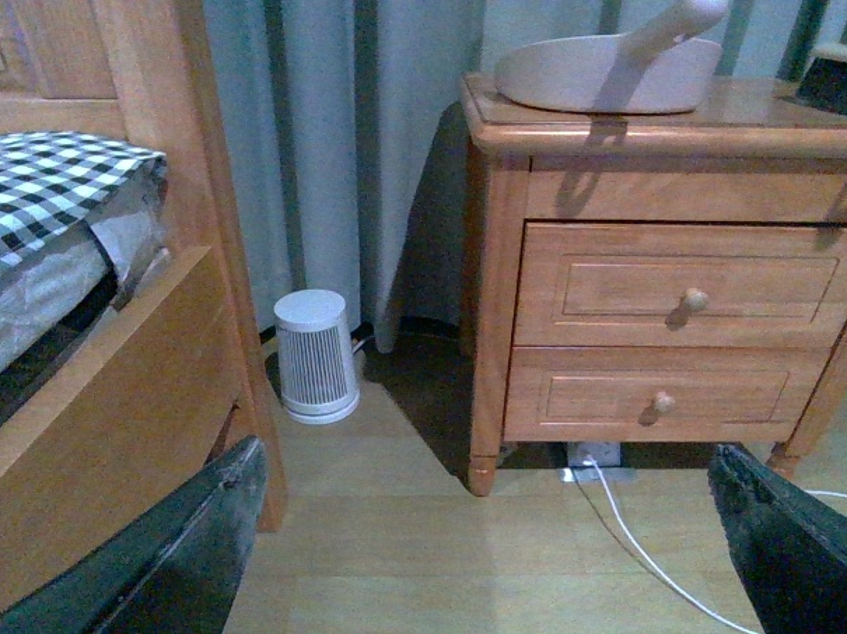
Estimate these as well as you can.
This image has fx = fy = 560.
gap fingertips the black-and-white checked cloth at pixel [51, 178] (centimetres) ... 39.9
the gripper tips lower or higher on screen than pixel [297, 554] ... higher
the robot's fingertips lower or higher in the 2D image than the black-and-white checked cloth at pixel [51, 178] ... lower
